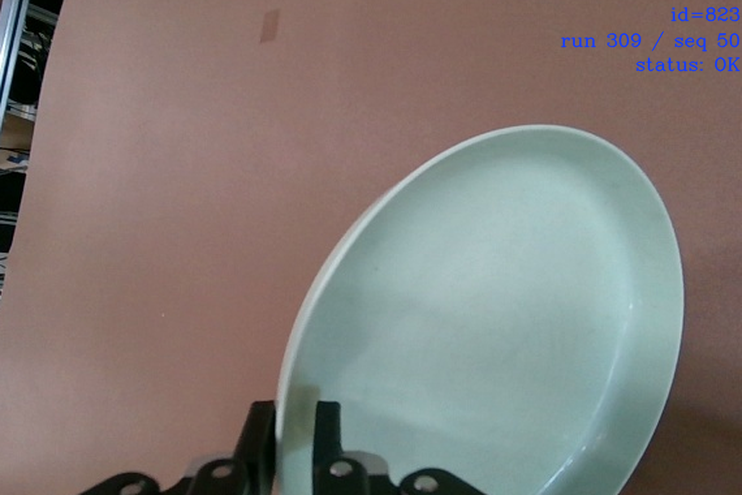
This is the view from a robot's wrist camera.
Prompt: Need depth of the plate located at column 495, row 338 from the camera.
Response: About 179 mm from the camera.

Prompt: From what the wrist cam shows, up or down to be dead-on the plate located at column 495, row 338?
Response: Move up in the image.

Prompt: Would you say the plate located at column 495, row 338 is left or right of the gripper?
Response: Right!

